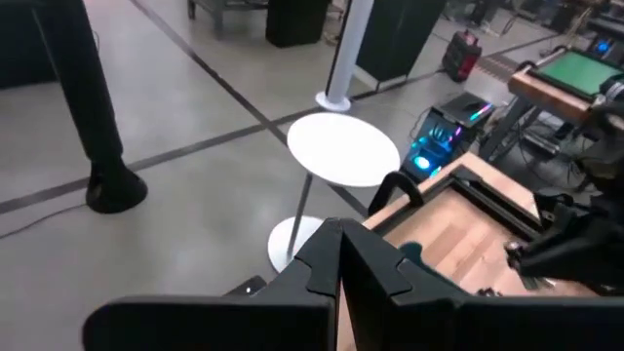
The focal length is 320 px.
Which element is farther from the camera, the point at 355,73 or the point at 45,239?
the point at 355,73

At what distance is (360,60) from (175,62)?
1.783 m

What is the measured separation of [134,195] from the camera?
1508 millimetres

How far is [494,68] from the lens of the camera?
3.849m

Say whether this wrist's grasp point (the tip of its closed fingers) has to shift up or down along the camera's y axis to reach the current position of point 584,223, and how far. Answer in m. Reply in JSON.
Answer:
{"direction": "down", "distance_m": 0.024}

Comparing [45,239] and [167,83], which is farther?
[167,83]

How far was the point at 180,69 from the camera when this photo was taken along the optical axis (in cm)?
258.7

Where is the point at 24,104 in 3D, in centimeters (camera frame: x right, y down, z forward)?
(-173.7, -44.1, 187.4)

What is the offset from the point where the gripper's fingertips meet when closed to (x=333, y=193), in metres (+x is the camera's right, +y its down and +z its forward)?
(0.107, 0.072, 1.782)

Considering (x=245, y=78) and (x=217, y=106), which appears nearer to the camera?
(x=217, y=106)

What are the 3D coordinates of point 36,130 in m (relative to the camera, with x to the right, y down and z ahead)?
(-1.551, -0.269, 1.743)

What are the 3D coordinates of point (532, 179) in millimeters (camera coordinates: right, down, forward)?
(1668, 12, 2388)

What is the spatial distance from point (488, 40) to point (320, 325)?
564.4 centimetres

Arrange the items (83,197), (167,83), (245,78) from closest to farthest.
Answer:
(83,197) → (167,83) → (245,78)

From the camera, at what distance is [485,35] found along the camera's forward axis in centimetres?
474.6

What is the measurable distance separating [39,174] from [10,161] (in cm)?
17.6

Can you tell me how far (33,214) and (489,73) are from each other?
4.339 m

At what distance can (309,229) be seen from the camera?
155.9cm

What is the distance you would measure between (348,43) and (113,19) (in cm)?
232.6

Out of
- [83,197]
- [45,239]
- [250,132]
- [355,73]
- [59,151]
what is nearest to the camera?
[45,239]

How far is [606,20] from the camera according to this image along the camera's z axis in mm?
2406

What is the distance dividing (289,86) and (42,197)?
190.3 centimetres

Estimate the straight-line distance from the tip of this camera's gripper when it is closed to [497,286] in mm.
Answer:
567

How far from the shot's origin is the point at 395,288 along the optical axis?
61 mm

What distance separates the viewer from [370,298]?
0.234ft

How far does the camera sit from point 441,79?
3702 mm

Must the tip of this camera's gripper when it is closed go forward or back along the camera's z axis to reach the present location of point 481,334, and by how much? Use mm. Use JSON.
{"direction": "back", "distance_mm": 73}
